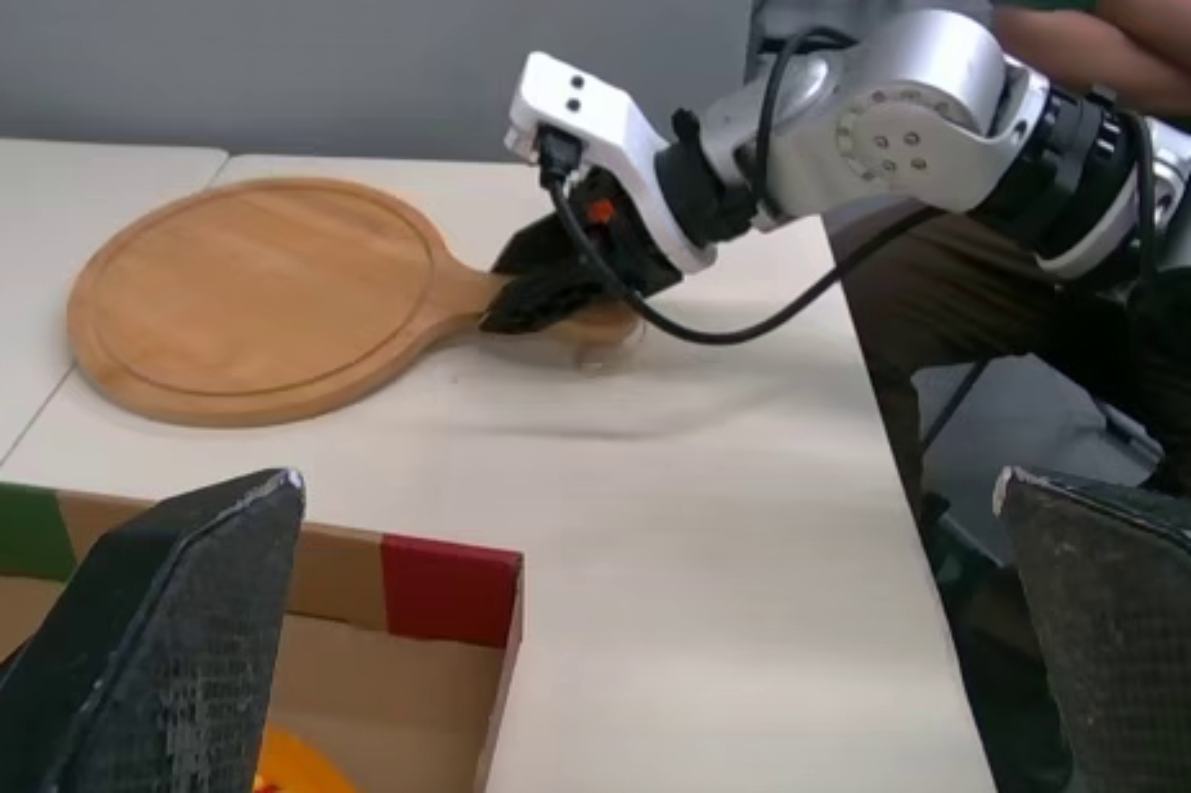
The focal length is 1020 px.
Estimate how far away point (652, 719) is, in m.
0.344
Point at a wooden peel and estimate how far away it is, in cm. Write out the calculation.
Location: (261, 302)
Opposite edges: (74, 349), (451, 255)
Span in the image = √((451 − 74)² + (349 − 255)²) = 389 px
Real span ≈ 19.4 cm
Depth = focal length × real span / span in the image = 1020 × 19.4 / 389 = 50.9 cm
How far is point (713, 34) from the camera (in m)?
0.676
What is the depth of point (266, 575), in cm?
8.9
